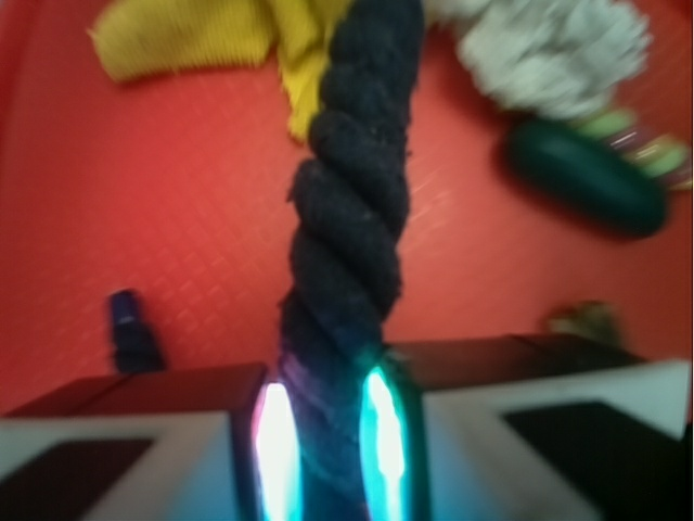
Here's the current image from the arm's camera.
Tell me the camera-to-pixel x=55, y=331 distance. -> Looks like 148 mm.
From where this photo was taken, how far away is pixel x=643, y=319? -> Around 140 mm.
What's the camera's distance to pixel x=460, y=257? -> I'd say 142 mm.
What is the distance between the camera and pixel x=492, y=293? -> Depth: 142 mm.
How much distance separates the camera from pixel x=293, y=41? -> Its depth is about 128 mm.
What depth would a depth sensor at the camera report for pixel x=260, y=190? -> Roughly 145 mm from the viewpoint.
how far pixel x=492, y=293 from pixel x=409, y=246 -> Somewhere around 39 mm.
